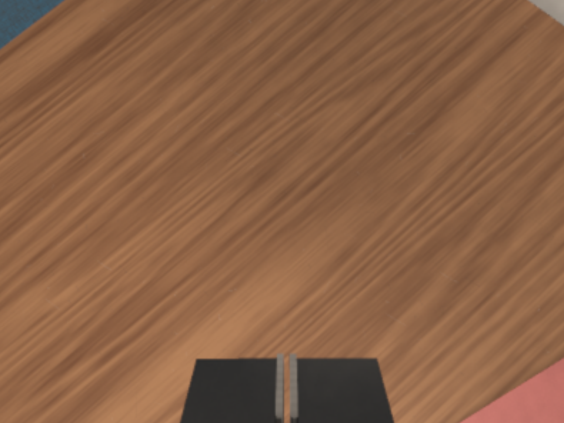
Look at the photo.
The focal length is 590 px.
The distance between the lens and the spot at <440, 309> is 0.365 metres.
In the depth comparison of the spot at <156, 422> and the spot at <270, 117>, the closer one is the spot at <156, 422>.
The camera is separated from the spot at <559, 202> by 0.380 metres.
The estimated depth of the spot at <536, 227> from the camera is 0.376 metres.
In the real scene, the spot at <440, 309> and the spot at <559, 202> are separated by 0.104 metres, point to point.
